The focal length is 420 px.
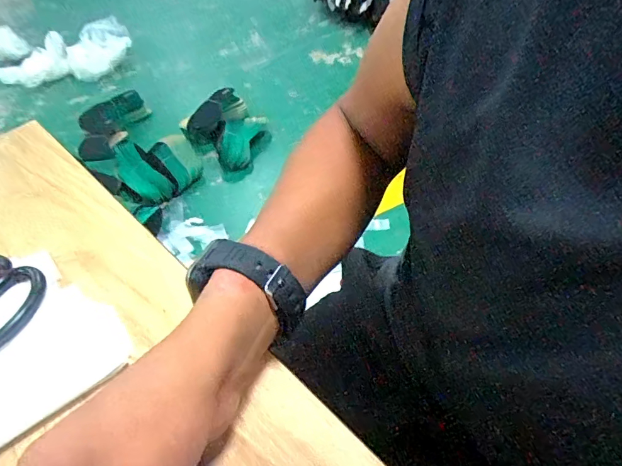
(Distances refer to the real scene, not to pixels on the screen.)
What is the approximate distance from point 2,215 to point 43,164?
66 millimetres

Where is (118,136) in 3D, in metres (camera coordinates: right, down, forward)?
(-0.661, -0.329, 1.442)

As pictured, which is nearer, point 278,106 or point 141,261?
point 141,261

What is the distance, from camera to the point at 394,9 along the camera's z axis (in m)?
0.281

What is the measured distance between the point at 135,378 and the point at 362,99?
0.831 ft

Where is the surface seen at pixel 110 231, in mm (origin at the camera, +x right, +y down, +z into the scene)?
(-166, -1, 348)

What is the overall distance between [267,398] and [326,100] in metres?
1.614

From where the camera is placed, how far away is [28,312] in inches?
11.98

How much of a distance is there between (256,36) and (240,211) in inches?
31.09

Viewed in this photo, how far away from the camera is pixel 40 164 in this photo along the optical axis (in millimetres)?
410

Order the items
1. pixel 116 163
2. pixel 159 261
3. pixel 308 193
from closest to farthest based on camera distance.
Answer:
pixel 308 193 < pixel 159 261 < pixel 116 163

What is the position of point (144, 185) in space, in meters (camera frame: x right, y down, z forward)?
(-0.531, -0.152, 1.342)

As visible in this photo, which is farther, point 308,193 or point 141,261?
point 141,261

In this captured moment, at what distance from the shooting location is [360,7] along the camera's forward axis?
6.172 ft

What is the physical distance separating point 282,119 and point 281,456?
1428 mm

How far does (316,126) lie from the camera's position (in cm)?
34.9

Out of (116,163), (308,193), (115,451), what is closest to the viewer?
(115,451)

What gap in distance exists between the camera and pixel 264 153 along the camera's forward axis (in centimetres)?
148.9

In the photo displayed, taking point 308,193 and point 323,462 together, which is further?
point 308,193

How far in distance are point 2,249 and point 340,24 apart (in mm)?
1895

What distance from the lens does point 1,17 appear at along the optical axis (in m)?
2.127

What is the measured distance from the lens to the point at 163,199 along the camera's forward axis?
1361 mm

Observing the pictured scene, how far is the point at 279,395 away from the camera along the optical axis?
0.822 feet
